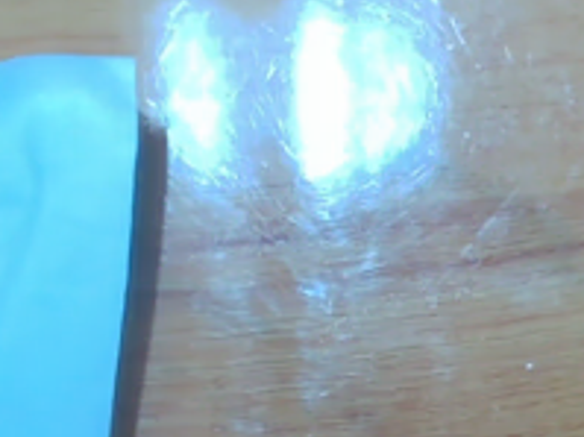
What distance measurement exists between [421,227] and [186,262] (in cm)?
7.6

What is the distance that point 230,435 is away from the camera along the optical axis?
0.423 m

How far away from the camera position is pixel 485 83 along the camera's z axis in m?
0.427

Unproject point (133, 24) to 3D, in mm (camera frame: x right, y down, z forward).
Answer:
(-50, -61, 432)

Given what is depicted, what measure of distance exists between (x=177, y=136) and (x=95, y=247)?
0.072 metres

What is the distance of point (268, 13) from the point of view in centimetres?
43.1

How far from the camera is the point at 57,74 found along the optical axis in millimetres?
370

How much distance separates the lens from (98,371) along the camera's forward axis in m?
0.372

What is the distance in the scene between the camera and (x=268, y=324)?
0.425 m

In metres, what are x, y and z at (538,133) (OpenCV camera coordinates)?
(0.079, -0.027, 0.425)

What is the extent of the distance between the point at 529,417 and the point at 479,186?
0.076 meters

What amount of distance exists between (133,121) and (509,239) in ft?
0.425

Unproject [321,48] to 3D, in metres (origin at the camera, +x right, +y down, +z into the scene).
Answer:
(0.009, -0.054, 0.429)

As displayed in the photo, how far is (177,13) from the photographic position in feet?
1.418

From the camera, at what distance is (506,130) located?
1.396 ft

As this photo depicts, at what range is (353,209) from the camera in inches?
16.77

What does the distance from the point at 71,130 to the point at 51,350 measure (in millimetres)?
61
